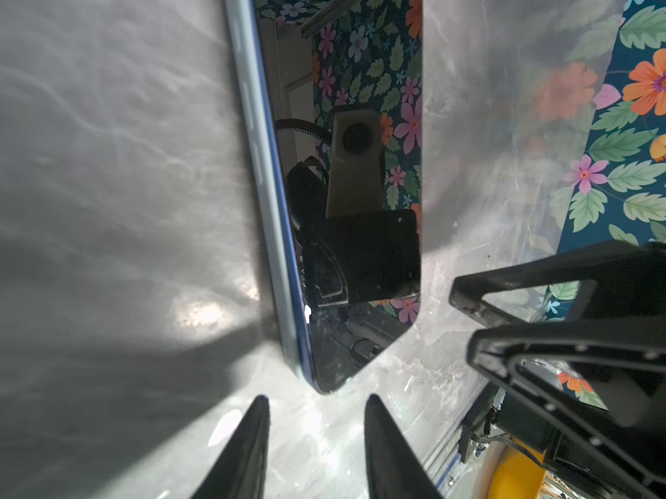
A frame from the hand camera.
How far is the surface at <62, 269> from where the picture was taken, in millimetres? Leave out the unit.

59

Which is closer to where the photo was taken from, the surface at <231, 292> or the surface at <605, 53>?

surface at <231, 292>

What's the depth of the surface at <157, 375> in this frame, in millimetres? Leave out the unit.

79

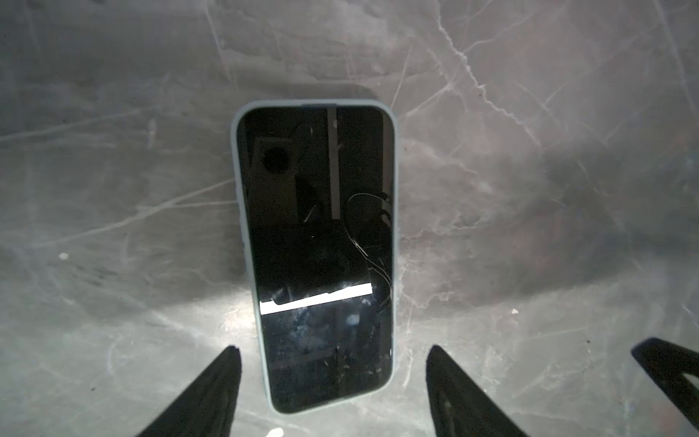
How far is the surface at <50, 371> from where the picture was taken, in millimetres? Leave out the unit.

109

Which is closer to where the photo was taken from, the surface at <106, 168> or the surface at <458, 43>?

surface at <106, 168>

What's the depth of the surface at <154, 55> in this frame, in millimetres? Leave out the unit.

96

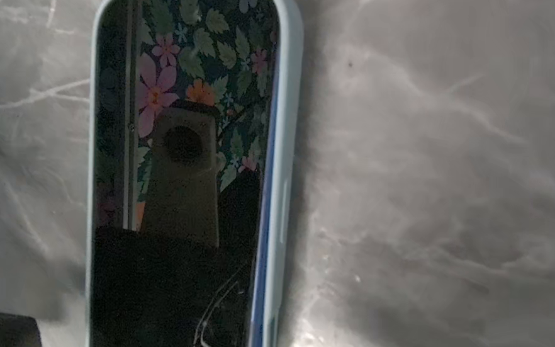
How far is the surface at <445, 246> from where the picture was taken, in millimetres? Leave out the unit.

112

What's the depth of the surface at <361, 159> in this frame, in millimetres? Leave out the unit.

121

